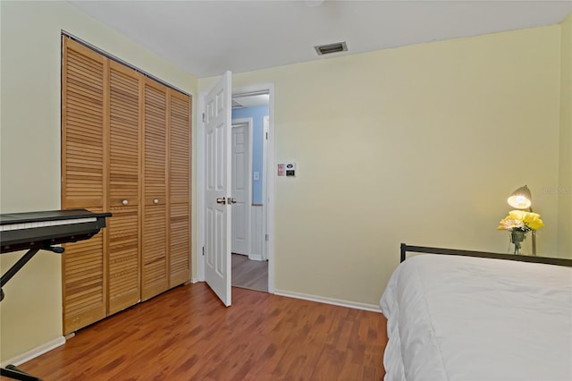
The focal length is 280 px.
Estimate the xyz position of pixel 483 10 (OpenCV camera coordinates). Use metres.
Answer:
(1.30, -1.18, 1.82)

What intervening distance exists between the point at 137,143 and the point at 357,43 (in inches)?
79.7

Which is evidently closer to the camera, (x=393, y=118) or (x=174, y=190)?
(x=393, y=118)

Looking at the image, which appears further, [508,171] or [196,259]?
[196,259]

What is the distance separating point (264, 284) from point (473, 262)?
211 centimetres

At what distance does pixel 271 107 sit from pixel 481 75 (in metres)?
1.77

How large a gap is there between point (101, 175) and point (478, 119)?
114 inches

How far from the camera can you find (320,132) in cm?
259

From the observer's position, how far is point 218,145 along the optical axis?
263 cm

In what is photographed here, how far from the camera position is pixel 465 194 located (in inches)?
85.5

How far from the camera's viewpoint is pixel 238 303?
8.23 feet

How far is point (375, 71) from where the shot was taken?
2408mm

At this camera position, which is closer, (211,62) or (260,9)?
(260,9)

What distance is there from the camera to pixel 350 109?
2484mm

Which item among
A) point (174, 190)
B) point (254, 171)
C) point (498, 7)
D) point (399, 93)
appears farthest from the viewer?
point (254, 171)

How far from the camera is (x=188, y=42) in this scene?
2.28 m

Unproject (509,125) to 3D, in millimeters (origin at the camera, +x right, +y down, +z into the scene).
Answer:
(1670, -483, 2062)

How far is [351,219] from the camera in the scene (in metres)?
2.49

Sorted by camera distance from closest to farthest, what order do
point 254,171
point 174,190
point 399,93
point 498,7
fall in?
1. point 498,7
2. point 399,93
3. point 174,190
4. point 254,171

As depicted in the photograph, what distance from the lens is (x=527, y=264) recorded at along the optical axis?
1.44m

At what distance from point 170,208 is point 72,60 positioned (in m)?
1.39

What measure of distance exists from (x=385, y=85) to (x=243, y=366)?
2.36 meters

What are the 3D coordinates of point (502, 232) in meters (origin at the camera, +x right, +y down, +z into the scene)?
(1.63, 0.31, 2.08)
